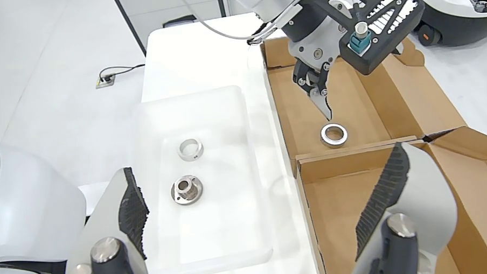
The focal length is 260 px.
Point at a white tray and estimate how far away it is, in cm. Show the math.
Pixel: (224, 231)
Endpoints: (184, 95), (214, 272)
Size in pixels = sqrt((214 - 184)^2 + (272 - 95)^2) = 180 px
Actual size: about 30.7 cm
Depth = focal length * actual size / size in pixels = 260 * 30.7 / 180 = 44.3 cm
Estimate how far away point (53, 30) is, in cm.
198.0
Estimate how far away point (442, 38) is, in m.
1.537
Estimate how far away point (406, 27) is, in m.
0.205
